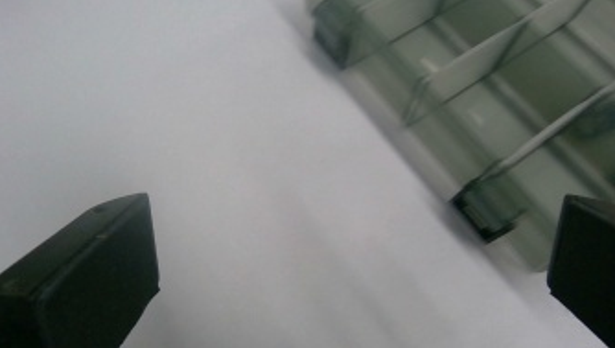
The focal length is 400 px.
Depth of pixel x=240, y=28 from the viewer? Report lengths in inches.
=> 9.5 inches, roughly.
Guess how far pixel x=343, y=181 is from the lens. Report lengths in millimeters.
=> Approximately 204 millimeters.
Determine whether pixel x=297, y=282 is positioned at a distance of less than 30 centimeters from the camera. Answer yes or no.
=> yes
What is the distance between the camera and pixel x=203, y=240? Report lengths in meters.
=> Somewhere near 0.193 meters.
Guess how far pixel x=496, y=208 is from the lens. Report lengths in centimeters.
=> I'd estimate 16.8 centimeters.
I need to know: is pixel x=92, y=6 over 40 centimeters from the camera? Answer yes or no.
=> no
